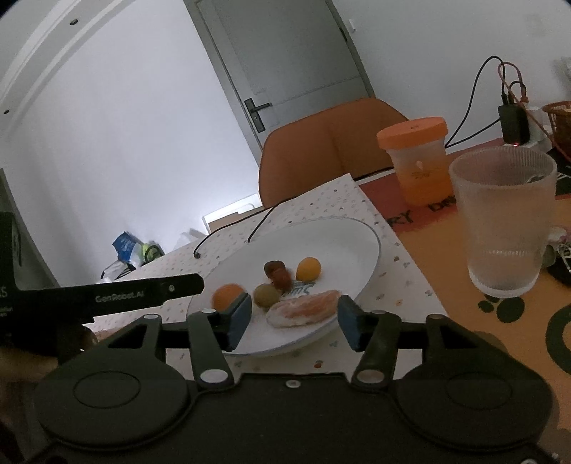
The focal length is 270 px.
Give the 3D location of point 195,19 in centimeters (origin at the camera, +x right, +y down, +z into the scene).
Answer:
(-64.9, -144.0, 123.1)

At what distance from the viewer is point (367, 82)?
1.44m

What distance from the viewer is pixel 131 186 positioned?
172.9cm

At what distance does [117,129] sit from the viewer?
1.55 metres

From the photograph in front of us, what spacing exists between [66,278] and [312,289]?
120.33 inches

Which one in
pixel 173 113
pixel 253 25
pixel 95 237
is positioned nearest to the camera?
pixel 253 25

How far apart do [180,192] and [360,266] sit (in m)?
1.79

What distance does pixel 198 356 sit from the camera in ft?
0.21

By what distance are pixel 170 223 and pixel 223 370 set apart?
6.617 feet

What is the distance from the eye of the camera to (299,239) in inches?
12.99

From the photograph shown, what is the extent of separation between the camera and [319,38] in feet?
4.40

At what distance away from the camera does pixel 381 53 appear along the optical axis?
108.3 centimetres

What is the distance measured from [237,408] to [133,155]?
206.7 cm

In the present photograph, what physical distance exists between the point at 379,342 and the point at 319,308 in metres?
0.14

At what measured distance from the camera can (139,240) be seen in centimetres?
190.3

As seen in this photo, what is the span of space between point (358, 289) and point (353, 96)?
1.64m

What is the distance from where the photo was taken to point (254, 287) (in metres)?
0.31

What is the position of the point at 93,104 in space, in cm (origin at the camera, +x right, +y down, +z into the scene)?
(-155.8, -103.0, 144.2)

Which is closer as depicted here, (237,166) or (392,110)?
(392,110)

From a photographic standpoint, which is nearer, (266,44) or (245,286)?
(245,286)

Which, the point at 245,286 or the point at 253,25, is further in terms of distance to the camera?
the point at 253,25

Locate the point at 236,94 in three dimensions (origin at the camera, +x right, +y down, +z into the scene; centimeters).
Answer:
(-36.1, -89.9, 148.4)

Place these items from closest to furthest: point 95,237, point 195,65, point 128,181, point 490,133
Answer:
point 490,133 → point 195,65 → point 128,181 → point 95,237
